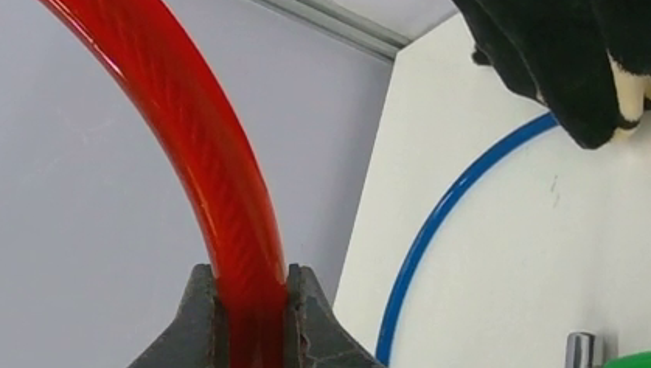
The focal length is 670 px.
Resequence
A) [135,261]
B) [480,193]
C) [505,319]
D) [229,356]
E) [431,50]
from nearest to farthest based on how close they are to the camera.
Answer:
[229,356] < [505,319] < [480,193] < [135,261] < [431,50]

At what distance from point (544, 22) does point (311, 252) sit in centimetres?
48.2

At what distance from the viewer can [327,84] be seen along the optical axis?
870 millimetres

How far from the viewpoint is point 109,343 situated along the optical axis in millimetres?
703

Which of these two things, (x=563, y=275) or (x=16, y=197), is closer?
(x=563, y=275)

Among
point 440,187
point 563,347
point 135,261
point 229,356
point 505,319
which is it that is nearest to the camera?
point 229,356

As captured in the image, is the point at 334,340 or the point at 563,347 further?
the point at 563,347

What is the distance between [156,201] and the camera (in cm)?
75.0

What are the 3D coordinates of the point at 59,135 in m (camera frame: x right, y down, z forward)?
(-0.292, -0.053, 0.716)

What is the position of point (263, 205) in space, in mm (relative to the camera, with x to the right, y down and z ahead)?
(-10, 4, 109)

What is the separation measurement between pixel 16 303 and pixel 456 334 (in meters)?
0.44

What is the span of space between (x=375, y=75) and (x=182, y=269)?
0.36 meters

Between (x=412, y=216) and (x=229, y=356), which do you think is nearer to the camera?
(x=229, y=356)

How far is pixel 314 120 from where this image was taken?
2.803 feet

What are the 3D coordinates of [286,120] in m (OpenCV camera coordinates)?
(-0.050, -0.079, 0.837)

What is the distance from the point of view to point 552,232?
501mm

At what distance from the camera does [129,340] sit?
2.337 feet

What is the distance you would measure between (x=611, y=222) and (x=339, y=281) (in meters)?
0.42

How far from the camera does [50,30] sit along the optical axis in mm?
729

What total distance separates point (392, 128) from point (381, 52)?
135mm

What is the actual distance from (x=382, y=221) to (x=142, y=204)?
269 mm

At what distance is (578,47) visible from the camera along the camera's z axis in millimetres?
395

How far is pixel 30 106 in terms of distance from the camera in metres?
0.71
